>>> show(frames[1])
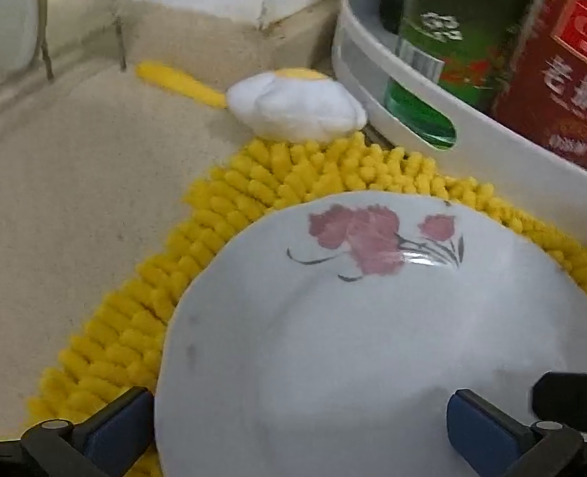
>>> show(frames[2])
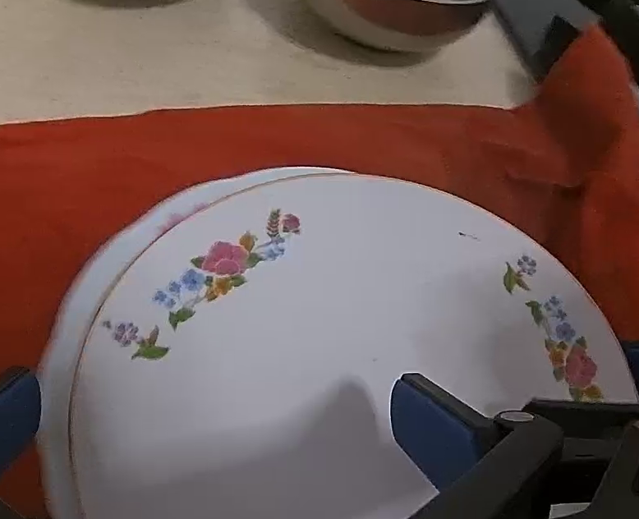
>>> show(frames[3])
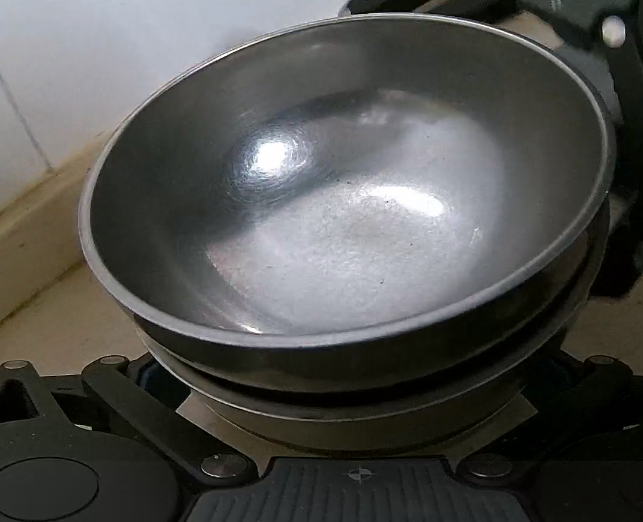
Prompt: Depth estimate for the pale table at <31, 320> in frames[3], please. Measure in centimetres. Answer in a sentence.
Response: Measured from the camera, the pale table at <31, 320> in frames[3] is 20.2 cm away.

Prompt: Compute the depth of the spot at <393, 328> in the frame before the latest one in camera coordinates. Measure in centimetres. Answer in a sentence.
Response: Relative to the camera, the spot at <393, 328> in the frame before the latest one sits at a depth of 17.4 cm.

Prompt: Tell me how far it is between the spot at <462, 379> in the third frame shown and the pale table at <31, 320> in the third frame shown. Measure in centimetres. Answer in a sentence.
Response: A string stretched from the spot at <462, 379> in the third frame shown to the pale table at <31, 320> in the third frame shown would measure 22.1 cm.

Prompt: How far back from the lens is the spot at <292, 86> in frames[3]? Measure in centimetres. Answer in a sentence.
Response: Measured from the camera, the spot at <292, 86> in frames[3] is 15.0 cm away.

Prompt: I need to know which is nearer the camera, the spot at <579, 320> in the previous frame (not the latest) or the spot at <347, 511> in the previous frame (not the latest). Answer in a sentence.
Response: Depth-wise, of the spot at <579, 320> in the previous frame (not the latest) and the spot at <347, 511> in the previous frame (not the latest), the nearer is the spot at <347, 511> in the previous frame (not the latest).

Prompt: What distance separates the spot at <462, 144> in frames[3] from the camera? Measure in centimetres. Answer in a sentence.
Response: The z-distance from the camera to the spot at <462, 144> in frames[3] is 13.7 cm.

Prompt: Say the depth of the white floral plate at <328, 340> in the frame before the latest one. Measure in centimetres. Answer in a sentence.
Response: In camera coordinates, the white floral plate at <328, 340> in the frame before the latest one has a depth of 16.8 cm.

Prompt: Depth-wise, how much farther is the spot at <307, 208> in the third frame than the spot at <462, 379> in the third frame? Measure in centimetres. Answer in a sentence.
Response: From the camera, the spot at <307, 208> in the third frame is more distant than the spot at <462, 379> in the third frame by 8.0 cm.

